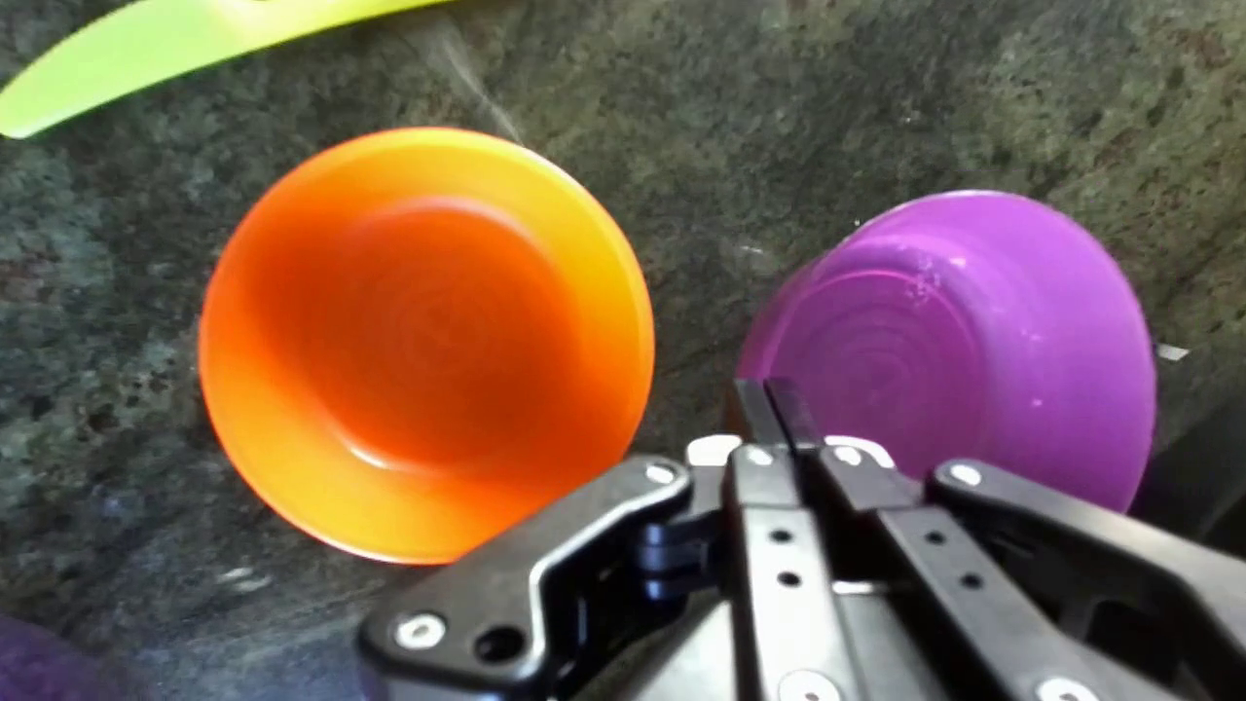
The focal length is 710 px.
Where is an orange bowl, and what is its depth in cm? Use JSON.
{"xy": [425, 327], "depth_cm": 23.0}
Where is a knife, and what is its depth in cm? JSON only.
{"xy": [162, 37], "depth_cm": 21.3}
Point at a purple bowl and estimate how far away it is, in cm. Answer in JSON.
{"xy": [954, 334], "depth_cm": 22.2}
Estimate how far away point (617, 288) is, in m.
0.21
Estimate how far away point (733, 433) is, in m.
0.15
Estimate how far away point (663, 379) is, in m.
0.27
